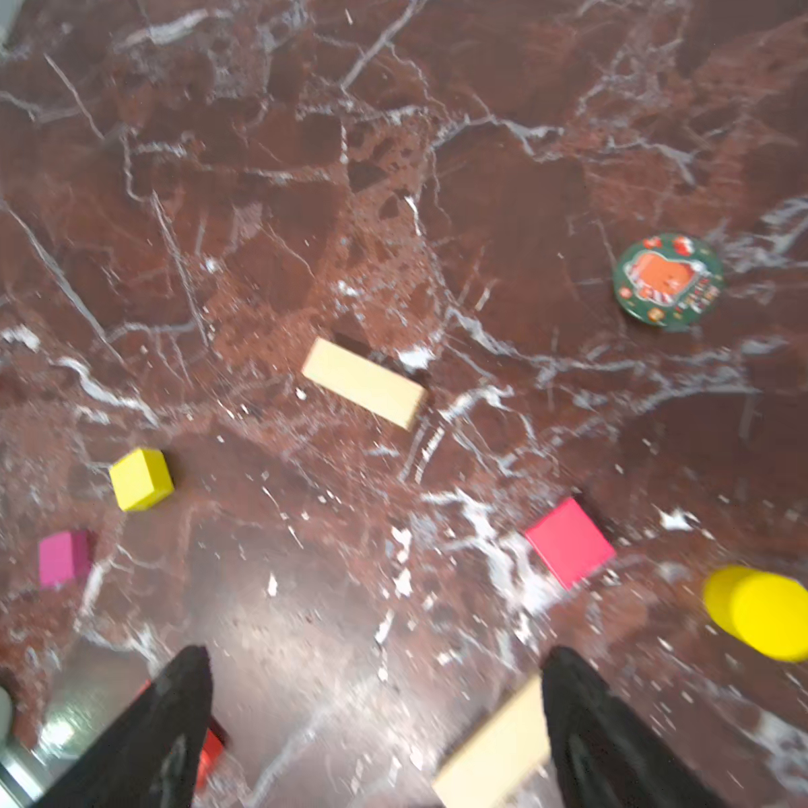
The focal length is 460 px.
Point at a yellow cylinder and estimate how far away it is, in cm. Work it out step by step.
Location: (763, 615)
Edges: (745, 643), (787, 577)
Apparent size = sqrt((787 - 745)^2 + (643 - 577)^2) = 78 px
True size ≈ 3.1 cm
Depth = focal length * true size / apparent size = 460 * 3.1 / 78 = 18.3 cm
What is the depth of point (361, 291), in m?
0.300
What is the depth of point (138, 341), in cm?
35.1
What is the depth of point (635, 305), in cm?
24.1
